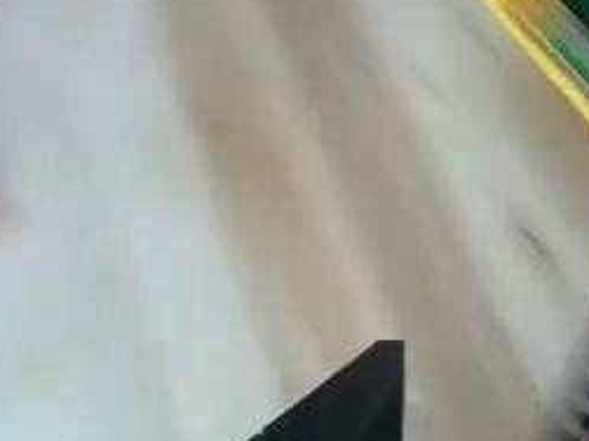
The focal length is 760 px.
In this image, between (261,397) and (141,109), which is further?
(141,109)

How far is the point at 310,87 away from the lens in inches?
11.97

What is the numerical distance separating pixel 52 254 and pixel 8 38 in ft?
0.38

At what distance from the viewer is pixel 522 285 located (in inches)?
9.62

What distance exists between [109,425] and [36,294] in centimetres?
6.7

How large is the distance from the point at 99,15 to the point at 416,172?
0.571 ft

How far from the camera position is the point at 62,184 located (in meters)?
0.34

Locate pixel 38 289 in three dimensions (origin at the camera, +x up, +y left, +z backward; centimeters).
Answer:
(-2.8, 10.1, -33.0)

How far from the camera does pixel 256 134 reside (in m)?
0.31

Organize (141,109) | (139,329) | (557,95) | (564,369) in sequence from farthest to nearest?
(141,109)
(139,329)
(557,95)
(564,369)

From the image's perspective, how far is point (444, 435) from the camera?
0.24 m

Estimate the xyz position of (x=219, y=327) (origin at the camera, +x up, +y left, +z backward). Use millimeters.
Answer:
(-40, 26, -289)

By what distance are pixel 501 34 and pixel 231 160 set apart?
115mm

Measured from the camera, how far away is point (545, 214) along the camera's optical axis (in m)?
0.25

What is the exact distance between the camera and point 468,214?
0.26 meters

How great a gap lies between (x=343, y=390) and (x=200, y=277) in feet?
0.71

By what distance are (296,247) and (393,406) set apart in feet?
0.65

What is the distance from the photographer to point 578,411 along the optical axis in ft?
0.61

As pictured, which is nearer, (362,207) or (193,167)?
(362,207)

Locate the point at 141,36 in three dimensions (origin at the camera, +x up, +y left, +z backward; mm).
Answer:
(80, 64, -349)

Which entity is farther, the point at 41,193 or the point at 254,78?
the point at 41,193

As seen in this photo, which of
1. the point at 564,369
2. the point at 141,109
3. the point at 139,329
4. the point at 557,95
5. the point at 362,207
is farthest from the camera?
the point at 141,109

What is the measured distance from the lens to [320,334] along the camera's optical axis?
271mm
